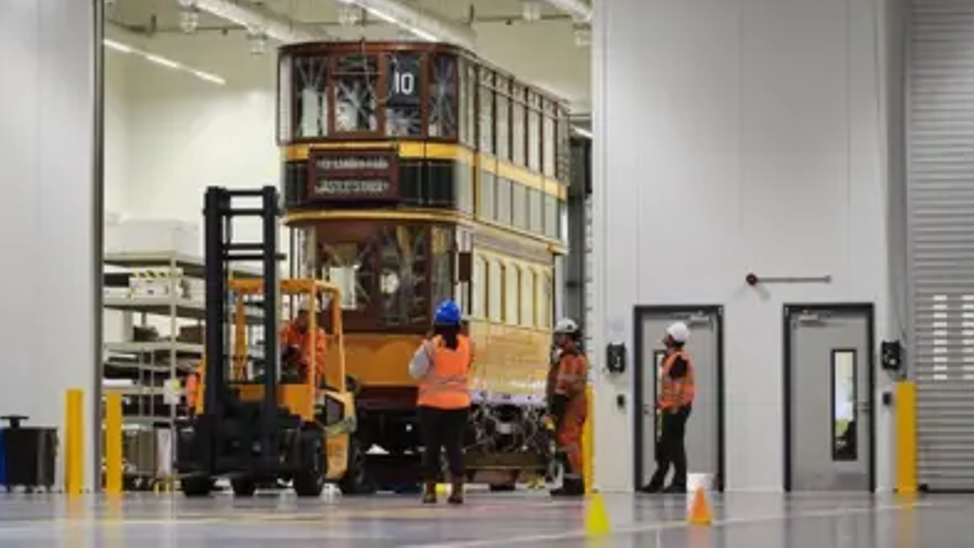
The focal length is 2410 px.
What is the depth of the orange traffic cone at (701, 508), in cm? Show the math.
Endpoints: (705, 487), (698, 525)
True size ≈ 23.8 cm
Apparent size = √((705 − 698)² + (525 − 487)²) = 39 px
Depth = focal length × true size ÷ apparent size = 2410 × 23.8 ÷ 39 = 1470.7 cm
